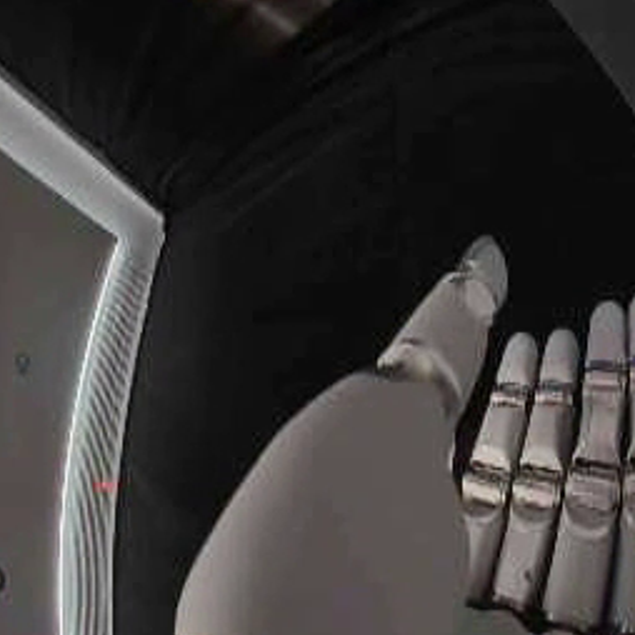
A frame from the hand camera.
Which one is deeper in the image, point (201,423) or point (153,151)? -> point (153,151)
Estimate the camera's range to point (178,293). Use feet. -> 5.0
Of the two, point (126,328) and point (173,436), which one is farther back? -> point (126,328)
